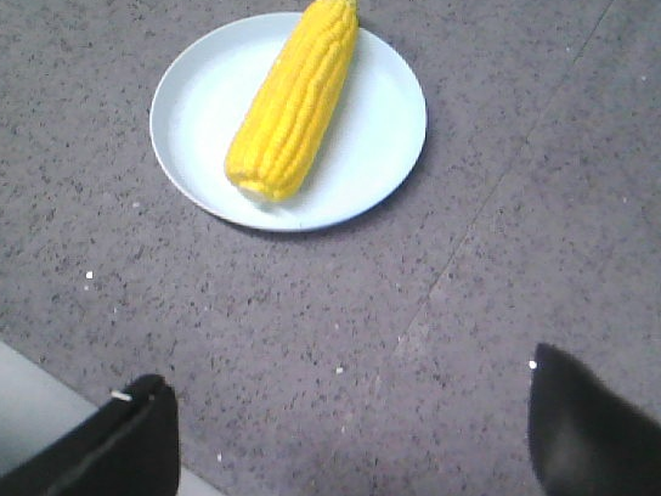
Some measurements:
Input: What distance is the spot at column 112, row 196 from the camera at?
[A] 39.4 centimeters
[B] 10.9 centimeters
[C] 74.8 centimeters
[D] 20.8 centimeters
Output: A
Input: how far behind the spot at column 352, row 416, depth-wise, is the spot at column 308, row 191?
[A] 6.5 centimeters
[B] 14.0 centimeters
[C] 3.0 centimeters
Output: A
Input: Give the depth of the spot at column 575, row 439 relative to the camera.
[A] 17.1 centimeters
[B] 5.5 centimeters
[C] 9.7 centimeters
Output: C
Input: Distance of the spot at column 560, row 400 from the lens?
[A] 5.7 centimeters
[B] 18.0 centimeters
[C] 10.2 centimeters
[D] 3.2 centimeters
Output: C
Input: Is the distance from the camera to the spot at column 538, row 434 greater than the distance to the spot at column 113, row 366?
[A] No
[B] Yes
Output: A
